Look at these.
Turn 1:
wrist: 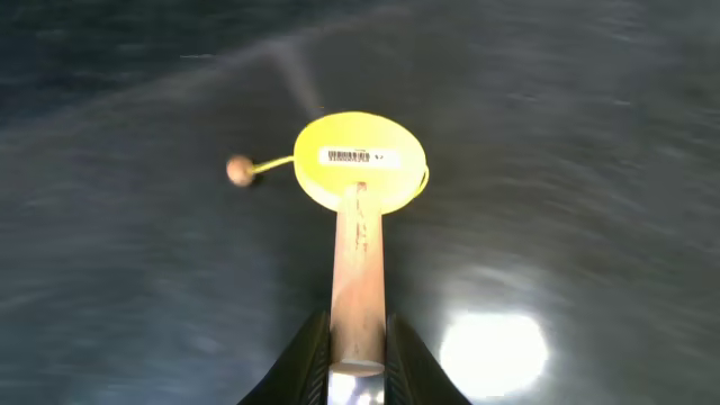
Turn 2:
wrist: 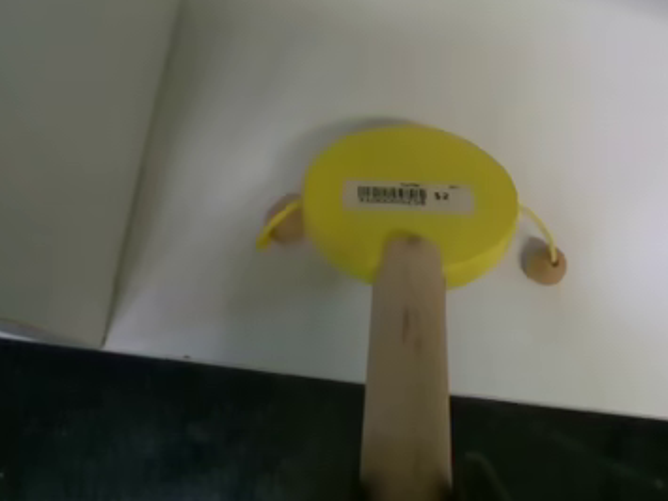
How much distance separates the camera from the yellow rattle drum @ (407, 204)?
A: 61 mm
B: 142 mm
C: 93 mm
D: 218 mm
B
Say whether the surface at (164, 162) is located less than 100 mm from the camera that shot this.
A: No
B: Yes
A
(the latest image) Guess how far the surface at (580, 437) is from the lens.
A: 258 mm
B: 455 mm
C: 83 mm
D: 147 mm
A
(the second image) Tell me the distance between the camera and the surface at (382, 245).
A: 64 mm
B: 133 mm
B
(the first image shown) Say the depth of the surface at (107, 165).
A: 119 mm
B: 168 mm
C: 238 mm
B
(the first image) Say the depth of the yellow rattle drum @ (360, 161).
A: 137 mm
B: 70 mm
A
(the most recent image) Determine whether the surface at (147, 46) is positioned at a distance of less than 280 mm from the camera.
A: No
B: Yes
B
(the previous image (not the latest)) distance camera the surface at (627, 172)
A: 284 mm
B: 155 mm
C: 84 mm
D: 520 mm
B
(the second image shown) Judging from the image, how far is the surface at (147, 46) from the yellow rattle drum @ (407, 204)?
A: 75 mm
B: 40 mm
A
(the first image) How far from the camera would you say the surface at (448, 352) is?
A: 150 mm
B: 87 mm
A
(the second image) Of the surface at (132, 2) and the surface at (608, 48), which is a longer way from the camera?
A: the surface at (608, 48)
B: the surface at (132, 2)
A
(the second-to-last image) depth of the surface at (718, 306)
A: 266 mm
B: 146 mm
B
